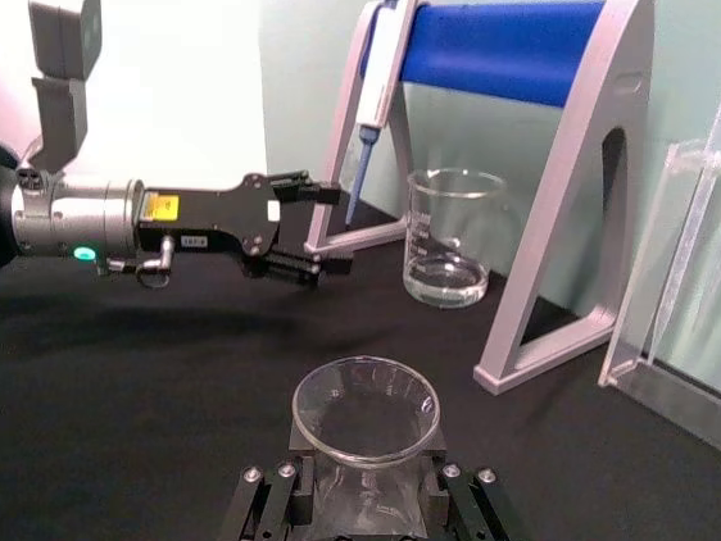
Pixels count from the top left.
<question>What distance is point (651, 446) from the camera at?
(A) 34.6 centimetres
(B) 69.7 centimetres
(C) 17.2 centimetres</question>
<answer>A</answer>
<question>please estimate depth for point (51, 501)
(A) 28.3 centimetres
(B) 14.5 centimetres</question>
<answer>A</answer>
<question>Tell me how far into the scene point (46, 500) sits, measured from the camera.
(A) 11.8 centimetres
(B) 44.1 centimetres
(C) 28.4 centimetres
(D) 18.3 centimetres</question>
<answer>C</answer>
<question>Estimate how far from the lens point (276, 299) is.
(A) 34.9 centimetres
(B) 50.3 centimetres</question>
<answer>B</answer>
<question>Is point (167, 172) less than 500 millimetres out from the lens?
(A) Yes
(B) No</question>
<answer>B</answer>
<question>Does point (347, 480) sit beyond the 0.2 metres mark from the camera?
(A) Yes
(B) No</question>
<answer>B</answer>
